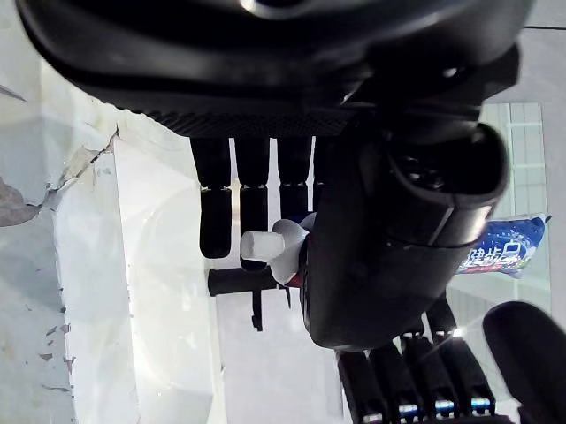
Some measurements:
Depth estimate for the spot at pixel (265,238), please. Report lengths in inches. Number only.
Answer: 5.2
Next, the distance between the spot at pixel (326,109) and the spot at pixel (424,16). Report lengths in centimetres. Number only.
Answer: 2.1
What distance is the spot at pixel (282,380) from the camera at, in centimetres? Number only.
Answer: 69.9
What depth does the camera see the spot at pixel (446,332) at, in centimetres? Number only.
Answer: 16.9
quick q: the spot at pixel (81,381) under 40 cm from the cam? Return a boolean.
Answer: true
